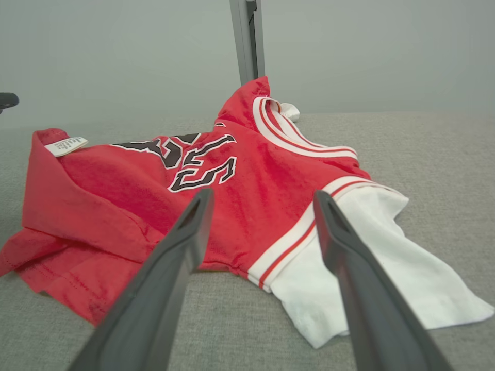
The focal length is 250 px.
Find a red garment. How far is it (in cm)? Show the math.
Location: (110, 192)
Endpoints: (3, 246), (357, 162)
Apparent size = √((357 − 3)² + (246 − 162)²) = 364 px
Real size ≈ 30.0 cm
Distance from the camera = focal length × real size / apparent size = 250 × 30.0 / 364 = 20.6 cm
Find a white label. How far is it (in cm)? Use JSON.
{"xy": [62, 147], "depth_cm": 20.4}
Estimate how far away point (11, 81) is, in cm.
69.6
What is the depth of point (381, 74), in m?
0.588
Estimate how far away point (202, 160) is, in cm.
24.9
